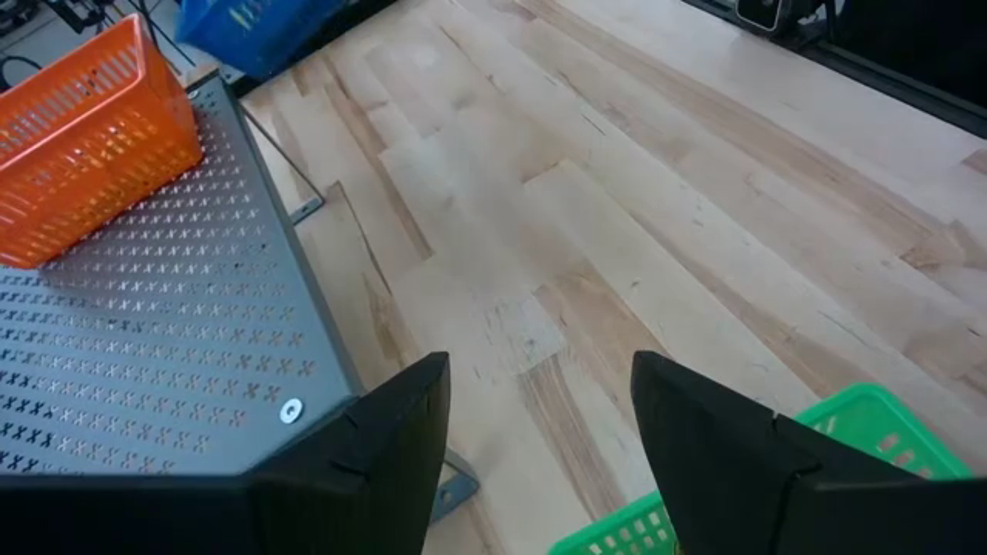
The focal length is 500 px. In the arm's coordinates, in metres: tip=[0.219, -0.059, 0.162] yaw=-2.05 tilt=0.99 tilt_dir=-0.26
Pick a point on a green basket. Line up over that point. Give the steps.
Green basket: at (861, 417)
Where the gripper would land: (632, 511)
Gap right in the image ~ 0.101 m
Gap up in the image ~ 0.023 m
Image right, in the arm's axes = (cos(yaw), sin(yaw)) = (cos(-2.05), sin(-2.05)) = (-0.461, -0.887)
Image up, in the arm's axes = (-sin(yaw), cos(yaw)) = (0.887, -0.461)
Move = gap right * image right + gap up * image up = 0.101 * (-0.461, -0.887) + 0.023 * (0.887, -0.461) = (-0.026, -0.100) m
New position = tip + move = (0.219, -0.059) + (-0.026, -0.100) = (0.193, -0.159) m
Distance to move = sqrt((-0.026)**2 + (-0.100)**2) = 0.103 m
Lined up before moving (within 0.02 m)? 0.103 >= 0.02, so no
